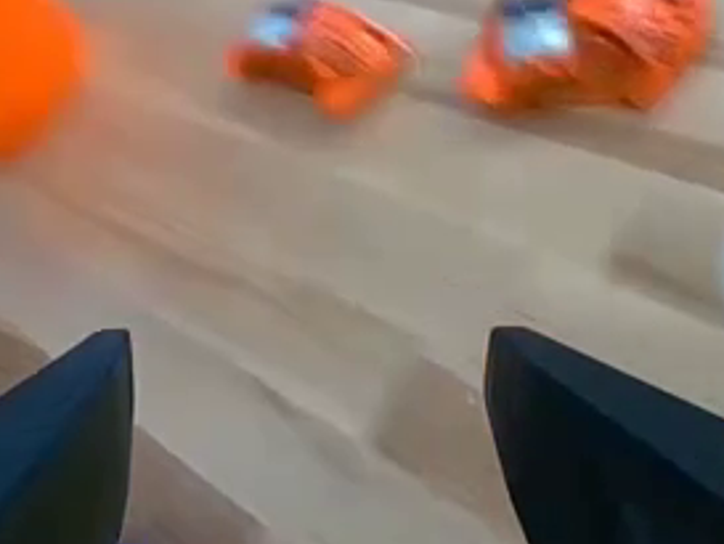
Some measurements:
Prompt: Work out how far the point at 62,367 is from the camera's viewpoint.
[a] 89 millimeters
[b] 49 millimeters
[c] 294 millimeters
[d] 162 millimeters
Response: [a]

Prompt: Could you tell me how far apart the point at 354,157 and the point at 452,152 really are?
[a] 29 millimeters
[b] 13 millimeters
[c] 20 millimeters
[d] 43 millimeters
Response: [d]

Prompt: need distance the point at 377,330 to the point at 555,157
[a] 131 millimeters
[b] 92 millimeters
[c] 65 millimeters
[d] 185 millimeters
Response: [b]

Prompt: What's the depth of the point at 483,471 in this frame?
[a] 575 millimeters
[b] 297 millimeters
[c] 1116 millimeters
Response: [b]

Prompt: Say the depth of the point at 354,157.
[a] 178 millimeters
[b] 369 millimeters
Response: [b]

